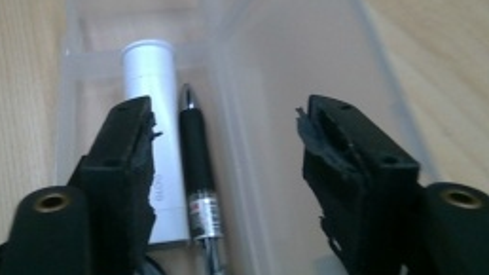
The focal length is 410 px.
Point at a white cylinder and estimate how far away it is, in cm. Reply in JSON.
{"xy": [148, 71], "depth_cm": 18.7}
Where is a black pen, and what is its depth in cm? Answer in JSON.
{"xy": [196, 156], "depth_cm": 17.4}
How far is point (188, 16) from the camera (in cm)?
22.8
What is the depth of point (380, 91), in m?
0.204
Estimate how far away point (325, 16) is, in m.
0.230
